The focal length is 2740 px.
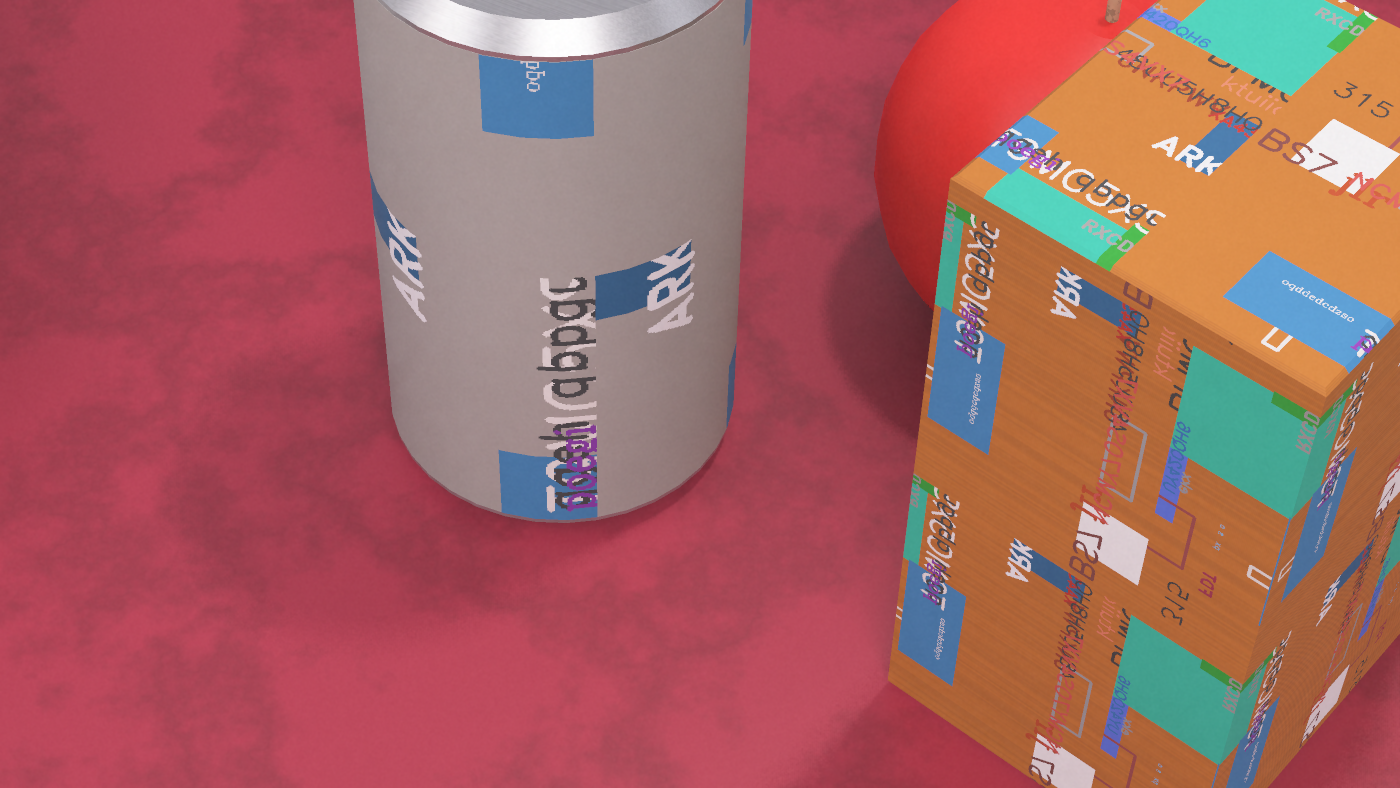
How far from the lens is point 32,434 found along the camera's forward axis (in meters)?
0.524

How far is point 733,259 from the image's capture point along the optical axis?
1.599 ft

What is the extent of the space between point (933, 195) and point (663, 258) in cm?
6.3

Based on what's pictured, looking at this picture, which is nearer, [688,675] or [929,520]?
[929,520]

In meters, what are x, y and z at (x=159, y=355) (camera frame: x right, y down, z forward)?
(-0.106, -0.008, 0.538)

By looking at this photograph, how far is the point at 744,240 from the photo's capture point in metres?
0.563

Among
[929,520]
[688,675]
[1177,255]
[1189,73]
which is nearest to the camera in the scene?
[1177,255]

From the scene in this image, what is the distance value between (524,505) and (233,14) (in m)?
0.162

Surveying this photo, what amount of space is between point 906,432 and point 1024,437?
4.30 inches

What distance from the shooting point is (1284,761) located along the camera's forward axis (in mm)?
476

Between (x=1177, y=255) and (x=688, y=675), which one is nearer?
(x=1177, y=255)

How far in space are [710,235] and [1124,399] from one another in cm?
9.7

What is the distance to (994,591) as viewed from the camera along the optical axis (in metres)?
0.450

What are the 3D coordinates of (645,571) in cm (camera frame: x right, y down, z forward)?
(-1.0, 3.3, 50.5)

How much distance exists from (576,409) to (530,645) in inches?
1.75

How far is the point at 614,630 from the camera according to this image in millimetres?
496

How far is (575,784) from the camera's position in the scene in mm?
474

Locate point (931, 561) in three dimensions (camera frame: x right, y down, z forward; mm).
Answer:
(39, 28, 458)

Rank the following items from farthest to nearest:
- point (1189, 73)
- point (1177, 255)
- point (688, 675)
point (688, 675) > point (1189, 73) > point (1177, 255)

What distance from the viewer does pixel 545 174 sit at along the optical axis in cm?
44.1

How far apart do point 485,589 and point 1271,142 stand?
0.571 feet

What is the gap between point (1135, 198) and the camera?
1.292ft

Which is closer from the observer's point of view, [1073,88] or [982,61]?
[1073,88]
